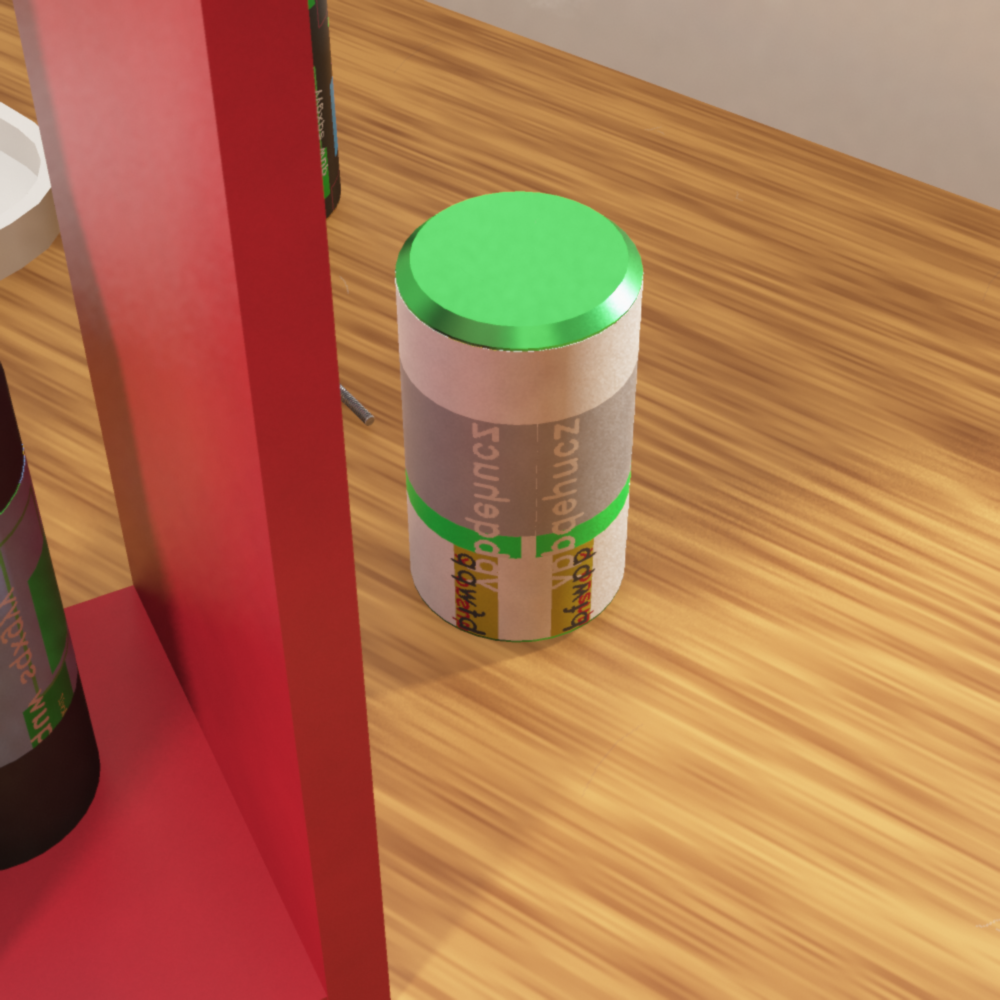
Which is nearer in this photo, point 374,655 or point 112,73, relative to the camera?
point 112,73

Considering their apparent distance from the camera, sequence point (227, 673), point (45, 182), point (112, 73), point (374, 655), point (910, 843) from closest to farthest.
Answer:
point (112, 73)
point (227, 673)
point (910, 843)
point (374, 655)
point (45, 182)

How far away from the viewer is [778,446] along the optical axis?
2.057 feet

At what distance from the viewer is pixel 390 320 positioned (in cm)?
67.4

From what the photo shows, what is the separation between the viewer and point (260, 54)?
281 millimetres

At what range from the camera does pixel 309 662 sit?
1.240ft

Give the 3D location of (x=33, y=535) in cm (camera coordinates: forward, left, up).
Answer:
(44.0, 10.8, -0.8)

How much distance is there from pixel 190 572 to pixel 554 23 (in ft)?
1.591

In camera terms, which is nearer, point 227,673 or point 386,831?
point 227,673

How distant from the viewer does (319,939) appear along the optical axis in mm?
447

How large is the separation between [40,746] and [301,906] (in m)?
0.077

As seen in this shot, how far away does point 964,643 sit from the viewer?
1.858 feet

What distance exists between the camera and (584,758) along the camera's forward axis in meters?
0.536

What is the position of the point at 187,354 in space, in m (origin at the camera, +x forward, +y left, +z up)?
(0.366, 0.060, 0.028)

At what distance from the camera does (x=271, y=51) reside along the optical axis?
0.282 meters

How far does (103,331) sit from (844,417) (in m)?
0.278

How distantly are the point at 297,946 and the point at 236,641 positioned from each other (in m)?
0.097
